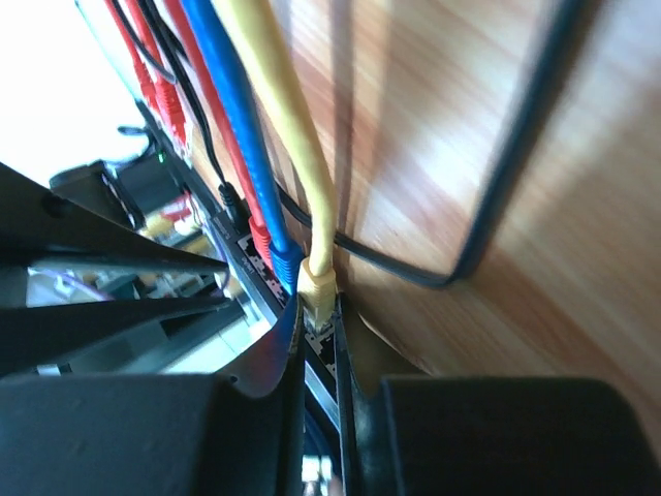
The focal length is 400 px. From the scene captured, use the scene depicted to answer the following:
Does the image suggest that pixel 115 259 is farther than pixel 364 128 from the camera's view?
Yes

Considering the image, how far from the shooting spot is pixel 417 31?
0.149ft

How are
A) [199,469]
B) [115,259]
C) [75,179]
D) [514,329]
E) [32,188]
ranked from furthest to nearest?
[75,179], [115,259], [32,188], [514,329], [199,469]

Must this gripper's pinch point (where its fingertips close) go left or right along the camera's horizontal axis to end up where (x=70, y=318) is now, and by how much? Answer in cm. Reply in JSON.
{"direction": "left", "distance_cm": 7.5}

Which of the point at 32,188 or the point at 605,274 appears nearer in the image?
the point at 605,274

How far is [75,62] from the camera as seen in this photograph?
0.603 meters

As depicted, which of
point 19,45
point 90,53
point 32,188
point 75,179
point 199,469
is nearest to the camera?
point 199,469

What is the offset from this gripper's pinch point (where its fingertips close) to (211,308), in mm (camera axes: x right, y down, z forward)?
(-49, 7, 25)

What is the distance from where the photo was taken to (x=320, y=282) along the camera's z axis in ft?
0.406

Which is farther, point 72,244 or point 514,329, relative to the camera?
point 72,244

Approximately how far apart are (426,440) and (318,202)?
63mm

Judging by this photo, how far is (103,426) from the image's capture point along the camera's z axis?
0.104ft

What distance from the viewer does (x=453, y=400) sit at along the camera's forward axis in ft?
0.108

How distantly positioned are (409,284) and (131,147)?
0.815 m

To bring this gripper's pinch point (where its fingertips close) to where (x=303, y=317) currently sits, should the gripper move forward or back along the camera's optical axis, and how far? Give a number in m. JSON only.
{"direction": "back", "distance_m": 0.034}

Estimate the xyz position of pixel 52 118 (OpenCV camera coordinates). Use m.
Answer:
(-0.447, -0.209, 0.645)

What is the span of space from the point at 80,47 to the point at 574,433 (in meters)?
0.750

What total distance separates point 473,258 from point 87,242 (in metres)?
0.118

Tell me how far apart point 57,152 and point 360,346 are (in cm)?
78.9

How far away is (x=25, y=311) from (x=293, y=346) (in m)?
0.075

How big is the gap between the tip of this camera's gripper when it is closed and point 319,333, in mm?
13

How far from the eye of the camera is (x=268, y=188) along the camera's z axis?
0.107 m

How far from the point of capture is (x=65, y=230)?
0.119 metres

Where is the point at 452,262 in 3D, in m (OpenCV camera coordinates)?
(0.021, 0.003, 0.068)

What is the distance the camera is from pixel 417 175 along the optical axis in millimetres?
62

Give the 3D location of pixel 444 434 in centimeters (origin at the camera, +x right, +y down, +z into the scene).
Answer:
(0.9, 1.5, 3.1)

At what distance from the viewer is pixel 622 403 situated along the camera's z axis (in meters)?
0.034
